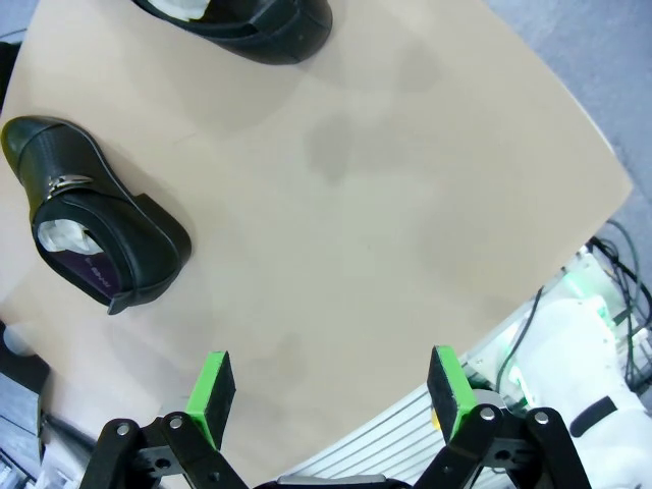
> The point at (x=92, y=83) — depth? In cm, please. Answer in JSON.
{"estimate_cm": 28.0}
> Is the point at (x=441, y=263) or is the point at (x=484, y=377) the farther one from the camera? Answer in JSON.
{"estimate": "point at (x=484, y=377)"}
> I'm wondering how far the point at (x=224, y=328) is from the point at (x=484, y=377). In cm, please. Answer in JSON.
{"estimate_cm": 39.2}
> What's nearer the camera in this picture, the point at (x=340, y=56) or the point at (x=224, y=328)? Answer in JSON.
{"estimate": "point at (x=340, y=56)"}
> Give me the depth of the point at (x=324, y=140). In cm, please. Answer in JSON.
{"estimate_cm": 28.2}
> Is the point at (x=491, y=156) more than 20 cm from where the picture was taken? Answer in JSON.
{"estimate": true}
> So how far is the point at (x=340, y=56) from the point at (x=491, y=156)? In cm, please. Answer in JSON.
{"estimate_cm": 14.1}
